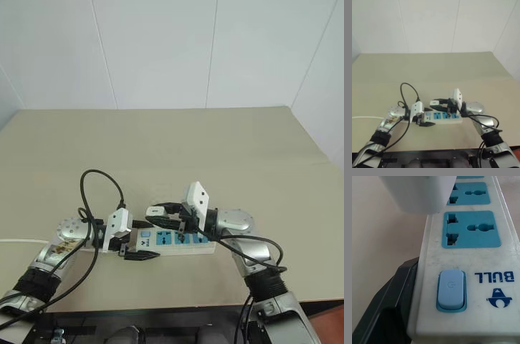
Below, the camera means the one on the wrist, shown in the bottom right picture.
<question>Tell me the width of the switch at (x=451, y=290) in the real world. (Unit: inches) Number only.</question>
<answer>0.4</answer>
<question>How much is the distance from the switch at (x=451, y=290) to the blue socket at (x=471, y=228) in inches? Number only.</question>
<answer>1.8</answer>
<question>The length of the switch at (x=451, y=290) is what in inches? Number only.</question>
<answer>0.7</answer>
